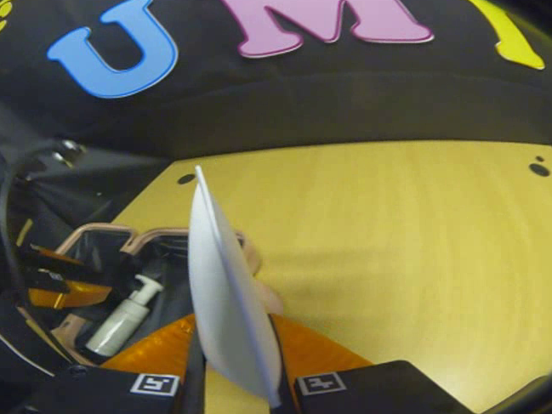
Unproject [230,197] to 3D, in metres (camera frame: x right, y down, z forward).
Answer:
(-0.092, -0.022, 0.529)

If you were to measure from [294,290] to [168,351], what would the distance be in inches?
9.90

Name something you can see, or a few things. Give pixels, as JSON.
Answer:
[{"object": "flat white sachet", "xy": [224, 287]}]

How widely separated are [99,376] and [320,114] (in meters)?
0.572

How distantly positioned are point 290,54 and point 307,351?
491 mm

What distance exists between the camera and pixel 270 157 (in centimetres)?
62.3

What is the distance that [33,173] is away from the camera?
0.491 m

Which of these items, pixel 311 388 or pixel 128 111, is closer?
pixel 311 388

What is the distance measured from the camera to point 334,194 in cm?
46.0

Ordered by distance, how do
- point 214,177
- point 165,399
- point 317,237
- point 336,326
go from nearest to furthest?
1. point 165,399
2. point 336,326
3. point 317,237
4. point 214,177

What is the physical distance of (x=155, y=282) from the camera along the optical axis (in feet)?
1.141

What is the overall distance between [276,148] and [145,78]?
0.371 m

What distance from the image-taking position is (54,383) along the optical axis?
0.035 meters

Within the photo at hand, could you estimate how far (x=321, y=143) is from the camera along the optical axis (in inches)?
23.45

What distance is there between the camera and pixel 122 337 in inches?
10.17

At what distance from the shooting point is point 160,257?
41.3cm

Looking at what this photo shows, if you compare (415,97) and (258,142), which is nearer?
(415,97)

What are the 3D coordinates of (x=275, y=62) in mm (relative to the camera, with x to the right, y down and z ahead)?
(15, -313, 409)
